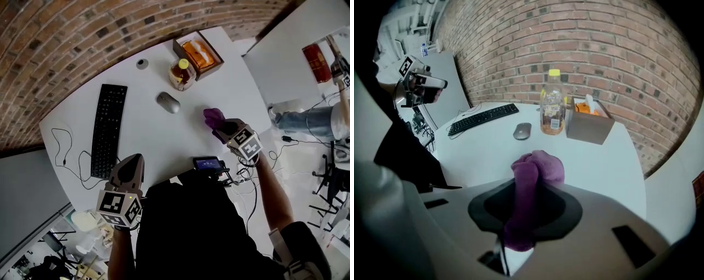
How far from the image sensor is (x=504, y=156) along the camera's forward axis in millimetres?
240

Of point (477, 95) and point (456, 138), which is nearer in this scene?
point (456, 138)

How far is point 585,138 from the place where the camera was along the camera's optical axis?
0.239 m

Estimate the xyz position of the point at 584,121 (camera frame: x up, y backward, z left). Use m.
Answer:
(0.046, -0.209, -0.160)

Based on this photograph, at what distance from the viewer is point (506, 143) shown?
282 millimetres

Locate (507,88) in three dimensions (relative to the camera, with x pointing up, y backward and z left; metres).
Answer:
(0.395, -0.590, 0.164)

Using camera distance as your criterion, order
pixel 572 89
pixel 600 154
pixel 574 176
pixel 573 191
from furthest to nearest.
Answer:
pixel 572 89, pixel 600 154, pixel 574 176, pixel 573 191

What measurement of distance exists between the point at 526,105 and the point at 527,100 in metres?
0.049

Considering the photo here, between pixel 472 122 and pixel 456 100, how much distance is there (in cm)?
75.3

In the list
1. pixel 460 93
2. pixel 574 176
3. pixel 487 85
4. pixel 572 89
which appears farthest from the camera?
pixel 460 93

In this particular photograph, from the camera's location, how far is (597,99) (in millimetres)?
343

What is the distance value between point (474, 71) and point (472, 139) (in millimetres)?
803

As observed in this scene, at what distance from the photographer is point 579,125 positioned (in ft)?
0.728

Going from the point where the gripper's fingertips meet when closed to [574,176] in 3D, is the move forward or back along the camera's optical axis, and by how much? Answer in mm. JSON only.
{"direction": "forward", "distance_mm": 66}

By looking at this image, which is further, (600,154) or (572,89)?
(572,89)

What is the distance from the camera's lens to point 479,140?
0.314 m

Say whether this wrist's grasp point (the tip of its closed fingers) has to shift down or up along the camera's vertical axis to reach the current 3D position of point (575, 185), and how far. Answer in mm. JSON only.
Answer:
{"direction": "down", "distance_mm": 53}

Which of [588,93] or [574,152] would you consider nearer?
[574,152]

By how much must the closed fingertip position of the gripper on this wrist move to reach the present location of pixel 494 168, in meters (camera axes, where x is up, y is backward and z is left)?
(-0.031, -0.106, 0.086)

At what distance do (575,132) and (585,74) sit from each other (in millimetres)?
337

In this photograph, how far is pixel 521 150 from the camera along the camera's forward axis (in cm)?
25.2

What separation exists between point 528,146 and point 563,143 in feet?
0.373

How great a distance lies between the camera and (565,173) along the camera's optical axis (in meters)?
0.180

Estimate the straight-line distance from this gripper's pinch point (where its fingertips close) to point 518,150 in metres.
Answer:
0.149

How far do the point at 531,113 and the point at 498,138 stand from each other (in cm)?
23.1

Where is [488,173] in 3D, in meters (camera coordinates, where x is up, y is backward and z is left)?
(-0.096, -0.202, 0.108)

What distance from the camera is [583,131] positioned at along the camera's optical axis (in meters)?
0.229
